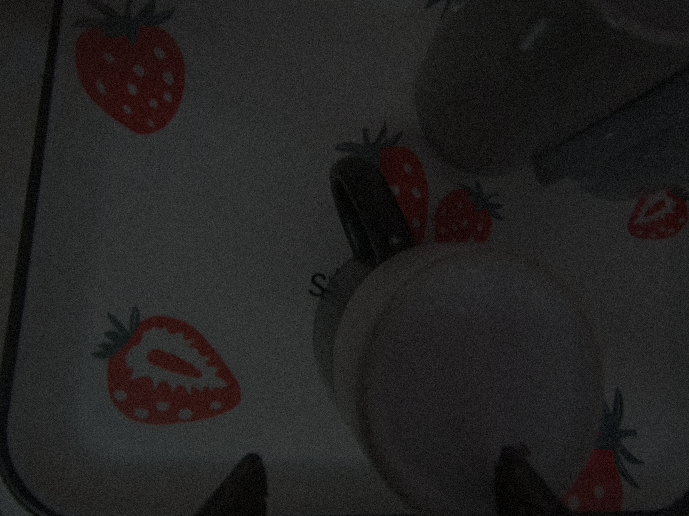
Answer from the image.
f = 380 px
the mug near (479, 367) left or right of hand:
Right.
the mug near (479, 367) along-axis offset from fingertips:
13 mm.
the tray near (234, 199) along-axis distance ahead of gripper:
120 mm.
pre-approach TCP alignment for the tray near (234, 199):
Left 69 mm and up 26 mm.
